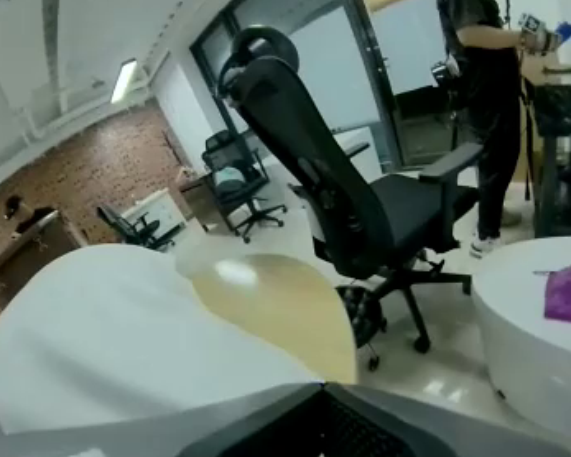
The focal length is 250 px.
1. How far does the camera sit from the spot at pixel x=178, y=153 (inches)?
It's roughly 185.4 in from the lens.
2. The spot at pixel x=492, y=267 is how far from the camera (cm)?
49.9 cm, roughly.
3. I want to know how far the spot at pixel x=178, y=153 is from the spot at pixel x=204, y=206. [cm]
221.4 cm
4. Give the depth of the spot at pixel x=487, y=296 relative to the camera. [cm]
The spot at pixel x=487, y=296 sits about 44.1 cm away.
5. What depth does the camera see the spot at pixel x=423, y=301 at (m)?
It's about 1.010 m away.
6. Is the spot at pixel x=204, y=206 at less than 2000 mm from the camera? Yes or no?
No
